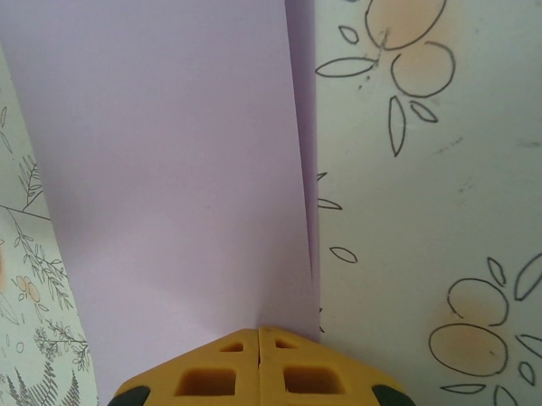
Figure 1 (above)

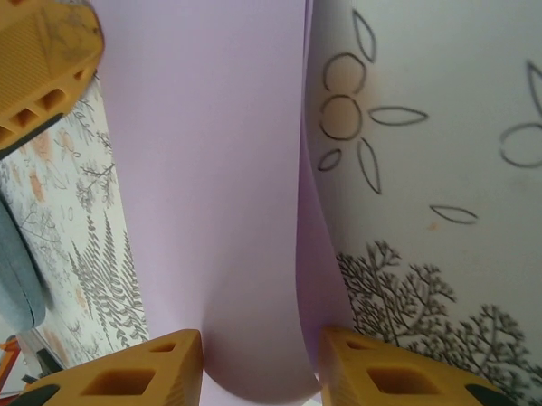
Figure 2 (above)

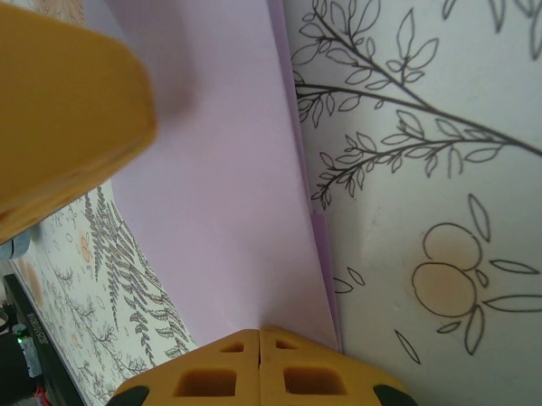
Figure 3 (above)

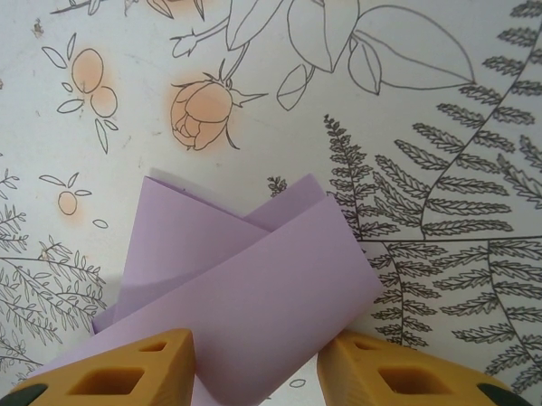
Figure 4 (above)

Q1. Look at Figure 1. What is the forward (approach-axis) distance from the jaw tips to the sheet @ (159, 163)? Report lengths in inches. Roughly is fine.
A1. 1 in

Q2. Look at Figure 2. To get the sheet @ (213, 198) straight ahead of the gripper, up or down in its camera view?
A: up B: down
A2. A

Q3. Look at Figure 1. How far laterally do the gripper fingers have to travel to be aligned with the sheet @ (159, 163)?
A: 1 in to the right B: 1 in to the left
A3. B

